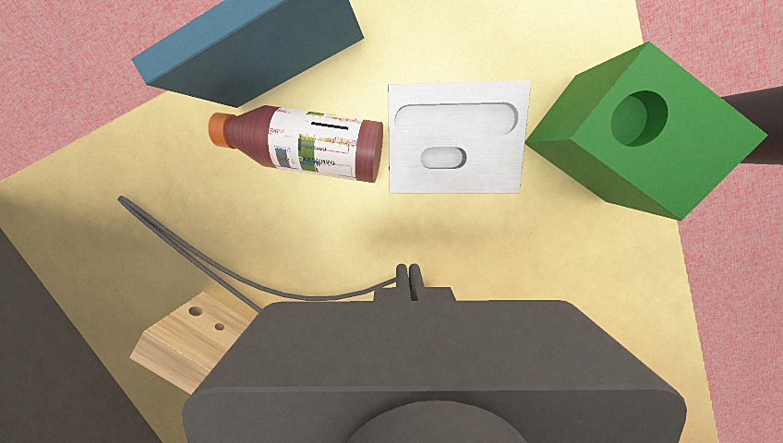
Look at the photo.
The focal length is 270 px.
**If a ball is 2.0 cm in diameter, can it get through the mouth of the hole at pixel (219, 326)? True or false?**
False.

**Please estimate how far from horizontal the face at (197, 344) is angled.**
90 degrees.

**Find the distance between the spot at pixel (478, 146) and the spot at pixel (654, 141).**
11.3 cm.

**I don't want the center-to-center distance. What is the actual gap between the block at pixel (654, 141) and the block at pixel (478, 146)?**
0.8 cm.

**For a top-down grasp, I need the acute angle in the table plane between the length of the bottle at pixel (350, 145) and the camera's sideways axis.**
8 degrees.

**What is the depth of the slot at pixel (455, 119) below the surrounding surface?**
0.9 cm.

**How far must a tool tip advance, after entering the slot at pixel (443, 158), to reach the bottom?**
2.2 cm.

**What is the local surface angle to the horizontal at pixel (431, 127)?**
0 degrees.

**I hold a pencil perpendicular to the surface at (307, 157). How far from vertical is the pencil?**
25 degrees.

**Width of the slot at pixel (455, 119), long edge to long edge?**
2.6 cm.

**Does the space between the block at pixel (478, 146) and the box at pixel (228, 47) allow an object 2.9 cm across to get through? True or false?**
True.

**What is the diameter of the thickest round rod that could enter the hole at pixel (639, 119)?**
3.4 cm.

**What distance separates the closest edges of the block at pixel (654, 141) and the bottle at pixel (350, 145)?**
13.1 cm.

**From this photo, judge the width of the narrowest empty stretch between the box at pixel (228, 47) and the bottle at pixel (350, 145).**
0.7 cm.

